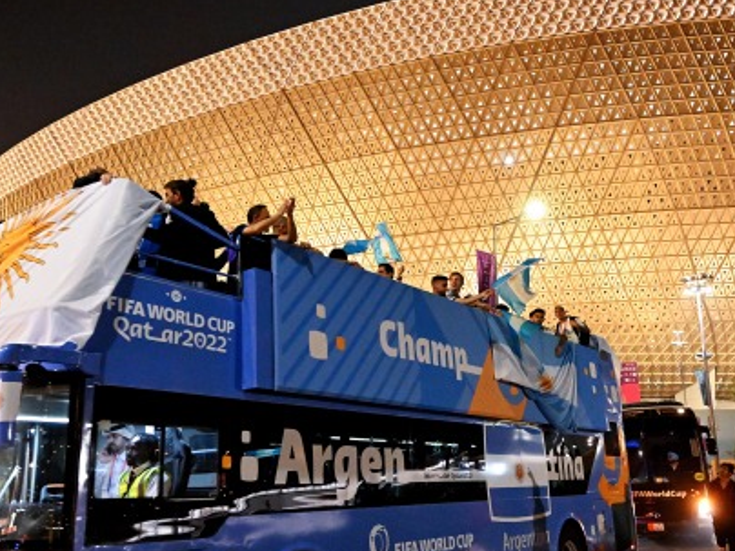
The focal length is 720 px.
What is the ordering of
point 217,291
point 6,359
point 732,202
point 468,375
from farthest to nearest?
point 732,202, point 468,375, point 217,291, point 6,359

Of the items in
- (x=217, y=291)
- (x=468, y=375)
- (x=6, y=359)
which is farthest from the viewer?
(x=468, y=375)

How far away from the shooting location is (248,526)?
5115 mm

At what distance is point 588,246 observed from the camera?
150 feet

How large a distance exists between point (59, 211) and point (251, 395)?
193cm

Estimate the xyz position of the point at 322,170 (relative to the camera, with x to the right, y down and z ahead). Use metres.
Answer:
(-2.95, -6.72, 47.70)

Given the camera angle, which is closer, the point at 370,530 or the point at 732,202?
the point at 370,530

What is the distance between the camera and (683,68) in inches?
1637

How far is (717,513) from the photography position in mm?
10849

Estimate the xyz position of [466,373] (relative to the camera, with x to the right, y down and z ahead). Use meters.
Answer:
(1.06, 1.08, 7.71)

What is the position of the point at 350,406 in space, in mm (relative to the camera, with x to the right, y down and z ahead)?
(-158, 1164, 6231)

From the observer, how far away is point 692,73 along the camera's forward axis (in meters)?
41.6

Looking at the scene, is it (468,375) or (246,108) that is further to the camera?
(246,108)

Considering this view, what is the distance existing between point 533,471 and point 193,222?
5.34 m

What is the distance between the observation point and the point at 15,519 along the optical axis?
400 cm

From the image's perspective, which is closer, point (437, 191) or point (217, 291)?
point (217, 291)

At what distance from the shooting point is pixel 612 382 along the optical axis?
11070 mm

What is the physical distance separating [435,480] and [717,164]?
41.8 metres

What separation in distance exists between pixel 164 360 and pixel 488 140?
136 feet

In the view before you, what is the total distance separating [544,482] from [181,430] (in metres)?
5.43

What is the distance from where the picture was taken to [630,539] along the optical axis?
10.7 m

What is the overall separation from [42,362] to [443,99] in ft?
140

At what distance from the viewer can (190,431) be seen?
16.2ft
